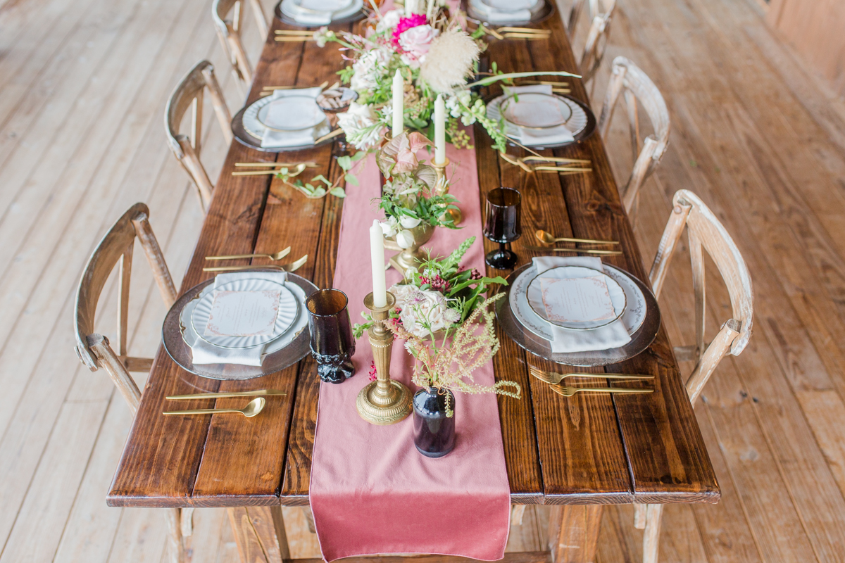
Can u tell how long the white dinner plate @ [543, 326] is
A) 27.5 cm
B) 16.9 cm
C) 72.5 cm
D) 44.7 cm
A
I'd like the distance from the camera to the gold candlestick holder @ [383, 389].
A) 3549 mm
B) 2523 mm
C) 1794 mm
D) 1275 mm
C
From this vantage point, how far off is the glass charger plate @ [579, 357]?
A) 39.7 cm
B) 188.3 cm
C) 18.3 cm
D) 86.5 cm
B
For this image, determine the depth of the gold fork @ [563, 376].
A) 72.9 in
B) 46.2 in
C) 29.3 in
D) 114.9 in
A
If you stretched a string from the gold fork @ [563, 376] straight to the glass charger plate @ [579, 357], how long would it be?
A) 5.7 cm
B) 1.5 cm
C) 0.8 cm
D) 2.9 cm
A
